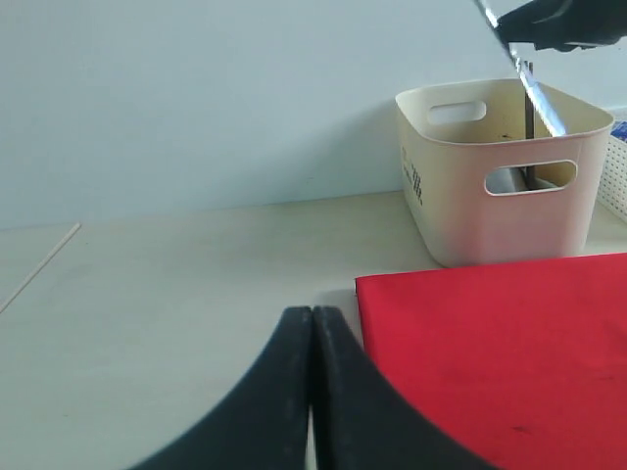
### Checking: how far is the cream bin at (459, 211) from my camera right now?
It's 45.5 cm away.

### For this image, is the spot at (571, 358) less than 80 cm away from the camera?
yes

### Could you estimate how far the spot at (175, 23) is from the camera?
I'd say 56.9 cm.

